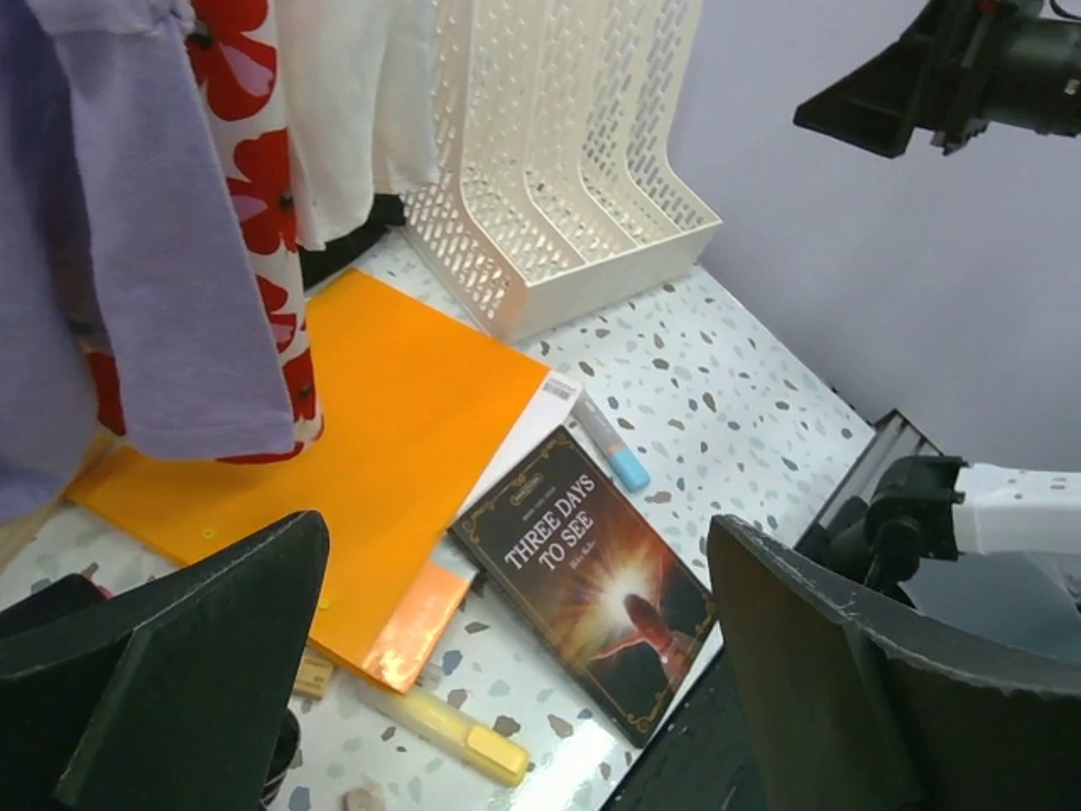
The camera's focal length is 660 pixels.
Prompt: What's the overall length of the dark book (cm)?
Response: 20.6

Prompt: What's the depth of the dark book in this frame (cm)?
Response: 50.4

